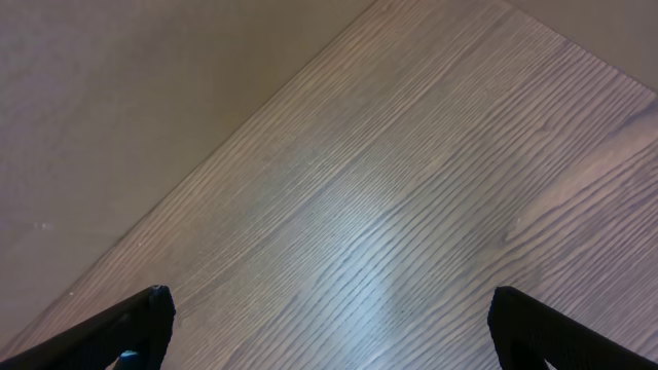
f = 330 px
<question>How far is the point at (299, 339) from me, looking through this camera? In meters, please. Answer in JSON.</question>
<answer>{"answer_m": 0.431}</answer>
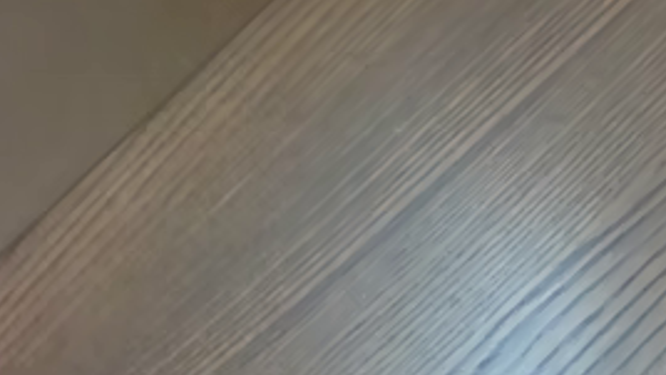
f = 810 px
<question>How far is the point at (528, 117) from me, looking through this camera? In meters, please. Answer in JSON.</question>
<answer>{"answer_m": 0.456}</answer>
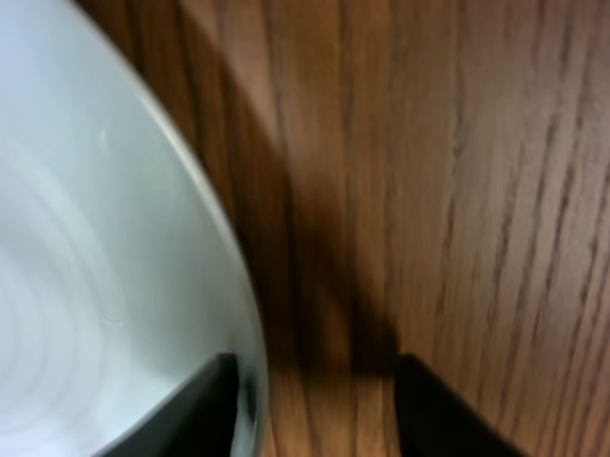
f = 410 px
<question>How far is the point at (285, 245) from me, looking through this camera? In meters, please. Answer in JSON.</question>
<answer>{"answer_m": 0.090}</answer>
